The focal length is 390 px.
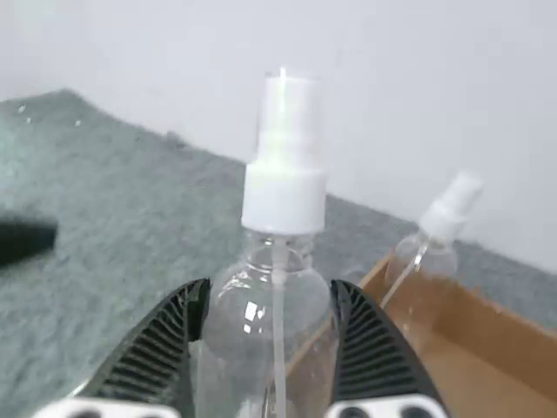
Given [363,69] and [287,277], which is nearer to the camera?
[287,277]

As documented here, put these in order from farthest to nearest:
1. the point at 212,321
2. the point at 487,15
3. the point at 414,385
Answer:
the point at 487,15 → the point at 212,321 → the point at 414,385

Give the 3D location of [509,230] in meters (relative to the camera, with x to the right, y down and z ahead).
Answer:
(0.282, 0.026, 0.497)

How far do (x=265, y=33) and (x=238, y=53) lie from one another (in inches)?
2.13

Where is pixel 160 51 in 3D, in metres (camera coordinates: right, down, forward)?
(-0.186, -0.235, 0.587)

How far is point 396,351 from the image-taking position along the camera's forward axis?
9.1 cm

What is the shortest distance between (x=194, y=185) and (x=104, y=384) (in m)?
0.476

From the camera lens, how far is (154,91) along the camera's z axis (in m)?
0.638

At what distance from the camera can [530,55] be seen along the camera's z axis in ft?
1.252

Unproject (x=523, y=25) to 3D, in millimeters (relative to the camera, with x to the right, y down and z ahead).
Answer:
(225, -174, 370)

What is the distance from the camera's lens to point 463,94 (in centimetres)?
43.5

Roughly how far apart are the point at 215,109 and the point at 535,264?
48.7 cm

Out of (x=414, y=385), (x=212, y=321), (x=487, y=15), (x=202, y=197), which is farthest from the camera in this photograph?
(x=202, y=197)

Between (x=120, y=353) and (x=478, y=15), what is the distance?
1.400ft

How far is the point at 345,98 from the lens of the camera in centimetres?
49.6

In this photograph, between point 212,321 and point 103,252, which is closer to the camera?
point 212,321

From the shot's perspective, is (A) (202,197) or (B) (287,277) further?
(A) (202,197)

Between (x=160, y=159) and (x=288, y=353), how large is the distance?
52.8cm

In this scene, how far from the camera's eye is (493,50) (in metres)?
0.394

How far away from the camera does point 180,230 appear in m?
0.464

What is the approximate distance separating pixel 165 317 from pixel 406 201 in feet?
1.580

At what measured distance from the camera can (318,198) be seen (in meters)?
0.108

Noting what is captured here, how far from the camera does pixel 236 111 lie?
22.92 inches
